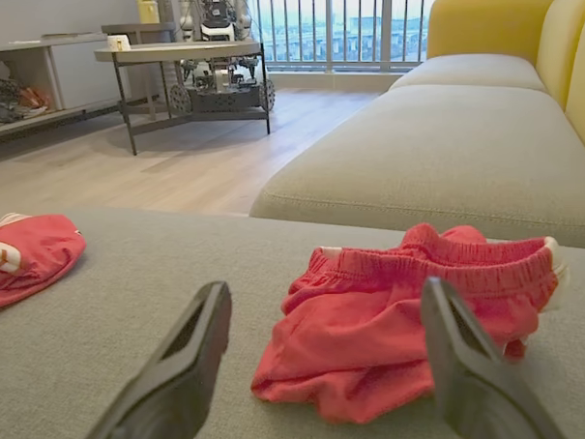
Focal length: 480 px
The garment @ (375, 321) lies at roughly 0.24 m from the camera.
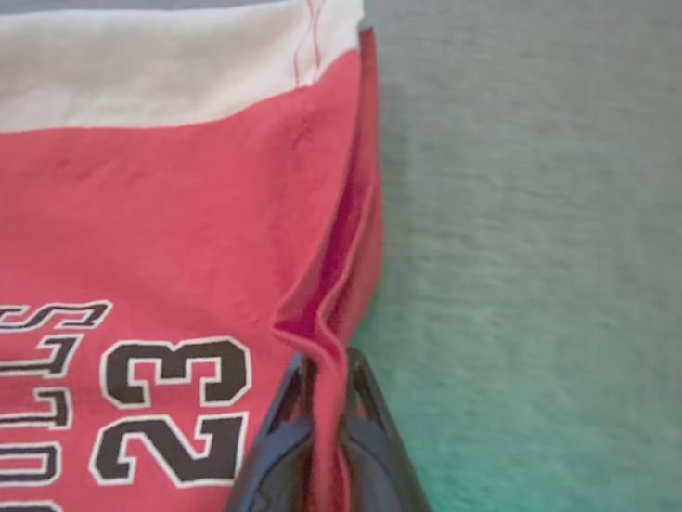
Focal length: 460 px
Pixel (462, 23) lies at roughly 0.16 m from the camera.
